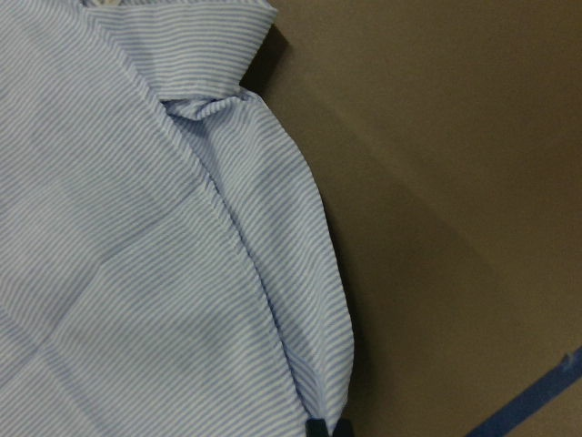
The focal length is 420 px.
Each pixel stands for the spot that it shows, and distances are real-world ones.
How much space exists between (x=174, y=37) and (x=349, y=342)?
0.16 meters

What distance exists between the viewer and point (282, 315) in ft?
0.60

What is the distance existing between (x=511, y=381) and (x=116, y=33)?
24.4 centimetres

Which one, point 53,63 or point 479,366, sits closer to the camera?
point 479,366

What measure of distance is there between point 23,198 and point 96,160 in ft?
0.16

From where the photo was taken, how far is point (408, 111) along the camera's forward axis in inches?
7.57

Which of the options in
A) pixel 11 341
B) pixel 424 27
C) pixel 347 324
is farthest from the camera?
pixel 11 341

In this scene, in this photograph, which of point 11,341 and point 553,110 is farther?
point 11,341

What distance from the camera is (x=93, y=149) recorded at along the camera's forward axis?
0.21m

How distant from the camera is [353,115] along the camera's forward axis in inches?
7.72

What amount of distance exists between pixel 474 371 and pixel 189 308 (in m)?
0.13

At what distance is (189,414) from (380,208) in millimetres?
125

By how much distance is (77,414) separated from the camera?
20.5 centimetres

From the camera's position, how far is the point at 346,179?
196 millimetres

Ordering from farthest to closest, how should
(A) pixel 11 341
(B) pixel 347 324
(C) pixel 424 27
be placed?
1. (A) pixel 11 341
2. (C) pixel 424 27
3. (B) pixel 347 324

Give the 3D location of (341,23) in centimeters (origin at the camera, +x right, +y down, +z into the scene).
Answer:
(2.3, -9.1, 19.7)

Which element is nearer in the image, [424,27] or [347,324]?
[347,324]

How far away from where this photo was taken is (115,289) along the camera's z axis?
0.20 metres

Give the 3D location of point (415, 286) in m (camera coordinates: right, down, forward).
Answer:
(0.056, 0.031, 0.190)

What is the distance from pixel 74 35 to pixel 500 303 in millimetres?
239

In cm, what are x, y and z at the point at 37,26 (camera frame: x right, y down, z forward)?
(-13.0, -9.7, 21.4)

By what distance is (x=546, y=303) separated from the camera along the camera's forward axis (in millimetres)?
182

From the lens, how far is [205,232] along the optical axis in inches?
7.67
